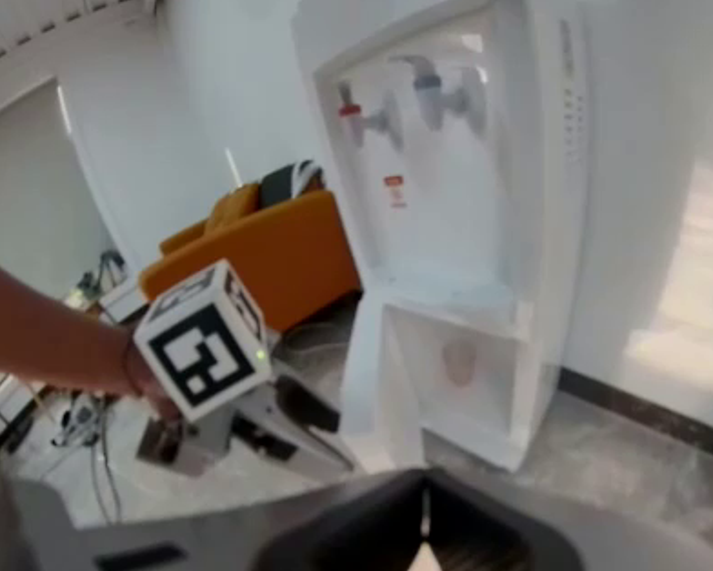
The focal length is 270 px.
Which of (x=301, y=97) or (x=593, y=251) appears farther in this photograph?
(x=301, y=97)

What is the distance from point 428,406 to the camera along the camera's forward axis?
629 millimetres

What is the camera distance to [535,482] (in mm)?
387

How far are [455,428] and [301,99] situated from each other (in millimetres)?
1135

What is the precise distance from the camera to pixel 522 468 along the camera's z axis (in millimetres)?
426

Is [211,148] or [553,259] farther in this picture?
[211,148]

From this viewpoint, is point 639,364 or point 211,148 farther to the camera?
point 211,148

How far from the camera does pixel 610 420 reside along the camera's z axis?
0.41 m

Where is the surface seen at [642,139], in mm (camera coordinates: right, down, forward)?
(390, -244, 243)

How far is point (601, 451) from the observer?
368 mm

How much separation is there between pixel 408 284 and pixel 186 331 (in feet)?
0.92

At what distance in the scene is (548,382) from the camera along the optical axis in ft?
1.37

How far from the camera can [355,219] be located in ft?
1.36

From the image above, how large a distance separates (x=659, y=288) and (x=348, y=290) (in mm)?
1010

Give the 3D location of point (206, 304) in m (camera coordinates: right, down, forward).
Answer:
(-0.090, 0.009, 0.162)

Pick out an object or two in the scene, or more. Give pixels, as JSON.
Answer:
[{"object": "water dispenser", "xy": [453, 124]}]

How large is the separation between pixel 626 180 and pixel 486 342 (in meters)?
0.40

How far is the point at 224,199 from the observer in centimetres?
196.8
